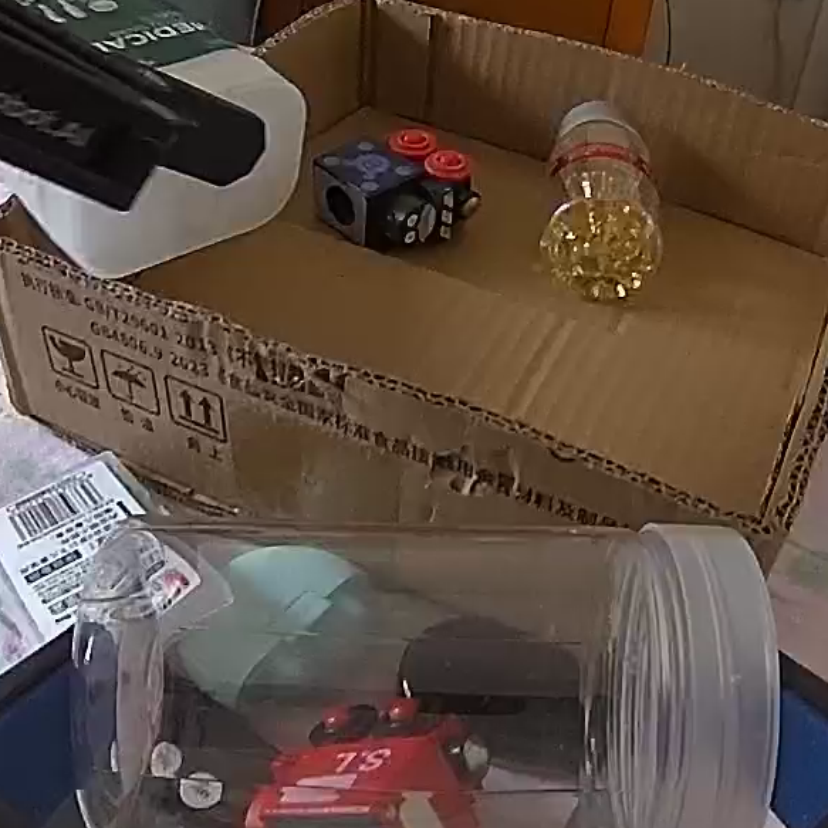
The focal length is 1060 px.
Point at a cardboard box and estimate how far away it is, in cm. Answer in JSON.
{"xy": [281, 371], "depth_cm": 27.1}
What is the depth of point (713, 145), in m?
0.43
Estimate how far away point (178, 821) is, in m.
0.11
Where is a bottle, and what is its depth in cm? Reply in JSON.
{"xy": [604, 237], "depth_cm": 38.5}
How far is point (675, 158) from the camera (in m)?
0.45
